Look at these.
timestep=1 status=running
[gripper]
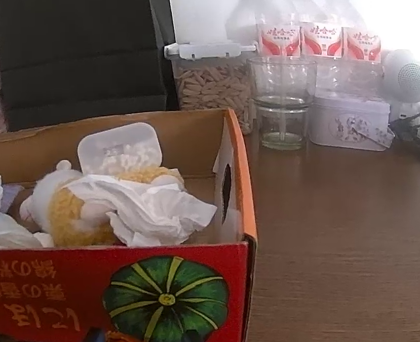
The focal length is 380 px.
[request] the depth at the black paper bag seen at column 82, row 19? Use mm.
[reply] 469 millimetres.
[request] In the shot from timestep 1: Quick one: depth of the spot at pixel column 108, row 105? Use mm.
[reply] 509 millimetres.
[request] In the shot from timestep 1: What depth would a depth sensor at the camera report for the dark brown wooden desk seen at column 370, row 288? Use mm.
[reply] 227 millimetres.
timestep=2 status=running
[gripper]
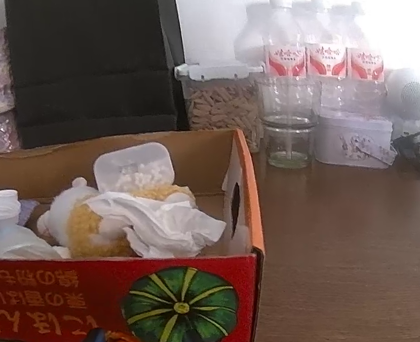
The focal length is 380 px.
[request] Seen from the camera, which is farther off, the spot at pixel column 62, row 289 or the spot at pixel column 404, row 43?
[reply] The spot at pixel column 404, row 43.
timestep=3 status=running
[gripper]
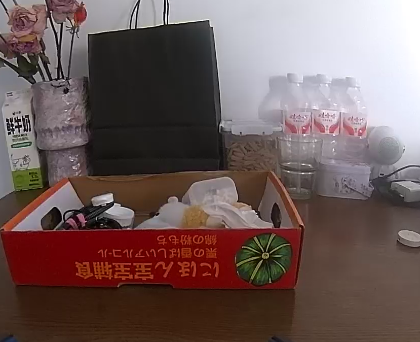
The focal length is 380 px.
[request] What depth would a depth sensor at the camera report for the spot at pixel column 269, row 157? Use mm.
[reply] 722 millimetres.
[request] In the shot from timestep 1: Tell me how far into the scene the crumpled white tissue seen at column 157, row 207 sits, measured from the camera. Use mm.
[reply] 216 millimetres.
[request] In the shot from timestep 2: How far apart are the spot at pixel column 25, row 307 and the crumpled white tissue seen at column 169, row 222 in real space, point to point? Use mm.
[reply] 100 millimetres.
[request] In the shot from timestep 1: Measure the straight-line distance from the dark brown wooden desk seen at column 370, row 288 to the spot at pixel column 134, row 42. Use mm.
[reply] 398 millimetres.
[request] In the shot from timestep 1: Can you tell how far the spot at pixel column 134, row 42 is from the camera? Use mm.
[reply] 470 millimetres.
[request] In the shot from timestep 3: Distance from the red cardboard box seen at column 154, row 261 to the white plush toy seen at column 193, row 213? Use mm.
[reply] 93 millimetres.
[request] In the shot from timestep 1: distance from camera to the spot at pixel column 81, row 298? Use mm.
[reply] 164 millimetres.
